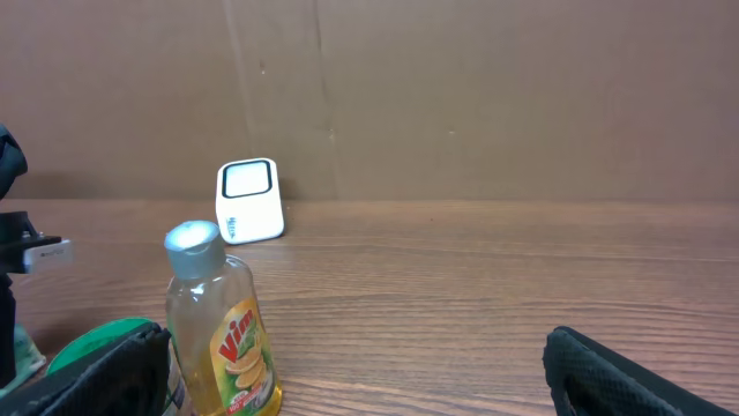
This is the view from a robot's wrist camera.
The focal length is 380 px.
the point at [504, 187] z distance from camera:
60 cm.
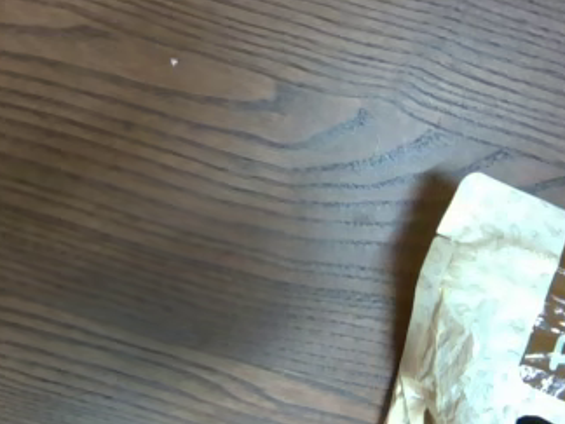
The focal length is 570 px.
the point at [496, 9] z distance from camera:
25 cm.
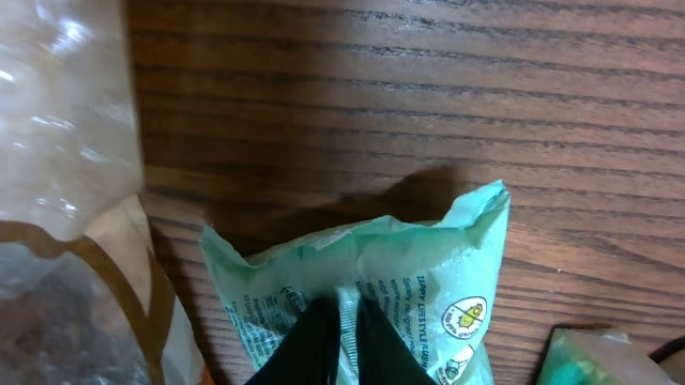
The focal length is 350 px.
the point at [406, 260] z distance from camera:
8 cm.
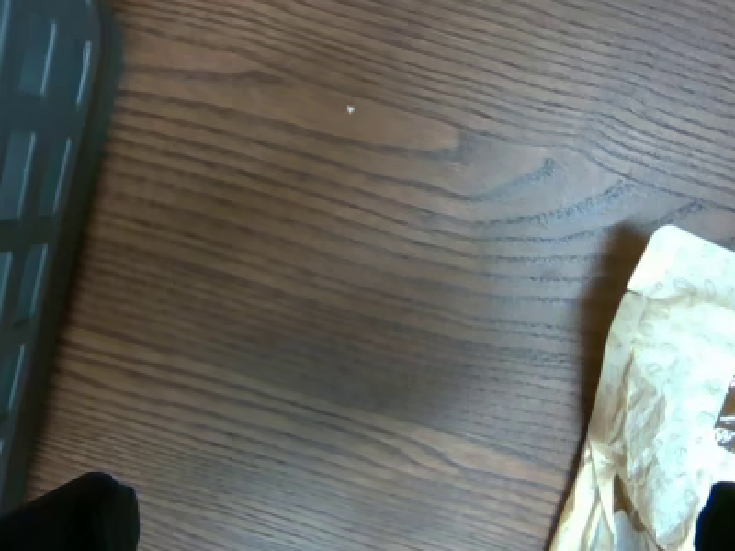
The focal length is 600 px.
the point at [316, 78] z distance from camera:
24 cm.
